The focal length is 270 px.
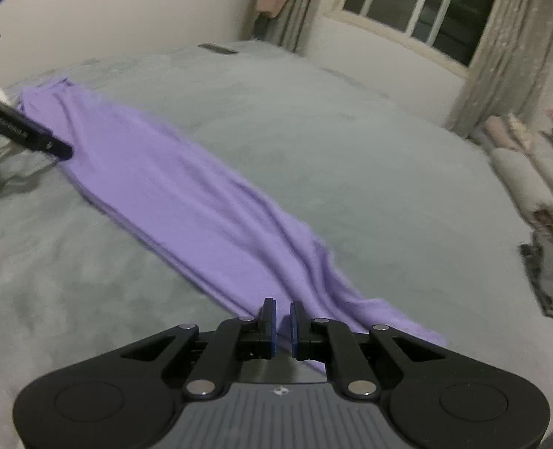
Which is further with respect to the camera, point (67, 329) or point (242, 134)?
point (242, 134)

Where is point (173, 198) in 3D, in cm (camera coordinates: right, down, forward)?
(-8.5, -2.2, 21.5)

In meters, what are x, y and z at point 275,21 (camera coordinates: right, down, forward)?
(-0.017, -1.791, 1.917)

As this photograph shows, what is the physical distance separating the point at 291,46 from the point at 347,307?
2.524 m

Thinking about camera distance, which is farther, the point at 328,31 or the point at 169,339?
the point at 328,31

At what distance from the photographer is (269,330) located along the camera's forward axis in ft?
0.314

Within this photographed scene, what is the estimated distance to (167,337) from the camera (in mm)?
80

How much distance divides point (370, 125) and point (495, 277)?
44.3cm

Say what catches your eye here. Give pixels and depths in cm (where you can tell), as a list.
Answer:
- window (418, 19)
- trousers (189, 203): 21.5 cm

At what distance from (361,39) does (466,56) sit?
1.035 metres

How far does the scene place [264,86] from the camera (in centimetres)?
58.7

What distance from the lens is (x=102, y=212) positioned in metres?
0.190

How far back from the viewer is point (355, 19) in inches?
73.56

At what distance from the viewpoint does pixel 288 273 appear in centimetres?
18.0

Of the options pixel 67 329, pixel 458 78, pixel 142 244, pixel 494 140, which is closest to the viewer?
pixel 67 329

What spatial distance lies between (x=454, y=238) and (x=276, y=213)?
0.257m

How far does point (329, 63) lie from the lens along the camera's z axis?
216.1 centimetres

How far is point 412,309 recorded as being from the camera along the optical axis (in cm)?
20.1
